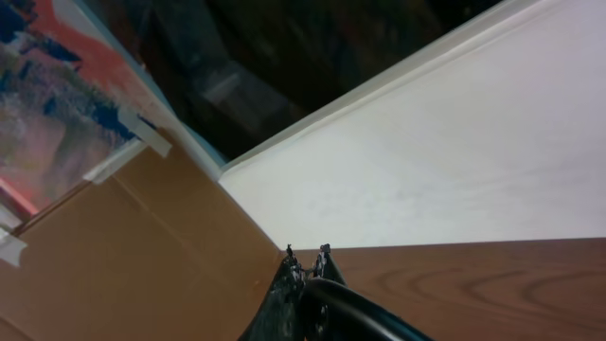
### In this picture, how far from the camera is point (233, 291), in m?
Approximately 1.018 meters.

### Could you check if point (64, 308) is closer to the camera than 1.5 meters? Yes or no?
yes

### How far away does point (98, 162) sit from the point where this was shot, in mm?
875 millimeters from the camera.

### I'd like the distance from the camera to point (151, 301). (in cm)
Somewhere near 87.3 centimeters.

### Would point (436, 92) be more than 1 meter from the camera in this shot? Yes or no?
no

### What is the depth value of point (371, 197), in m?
Somewhere near 0.690 meters.

